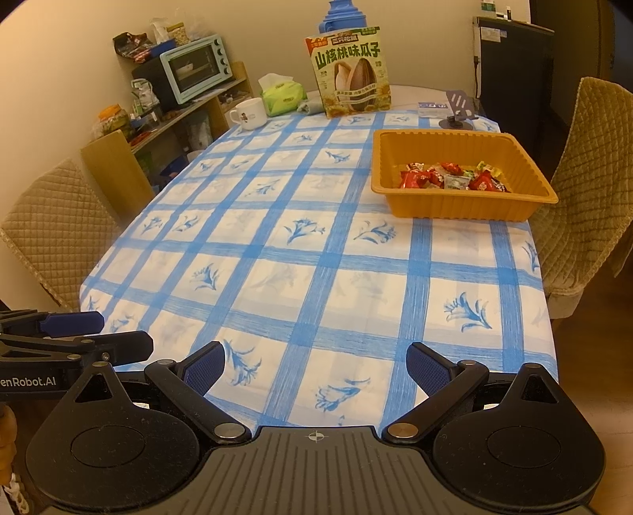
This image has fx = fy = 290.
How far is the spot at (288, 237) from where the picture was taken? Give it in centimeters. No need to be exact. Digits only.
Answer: 45
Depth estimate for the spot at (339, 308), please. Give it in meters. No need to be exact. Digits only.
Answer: 0.35
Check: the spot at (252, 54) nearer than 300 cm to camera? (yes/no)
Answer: yes
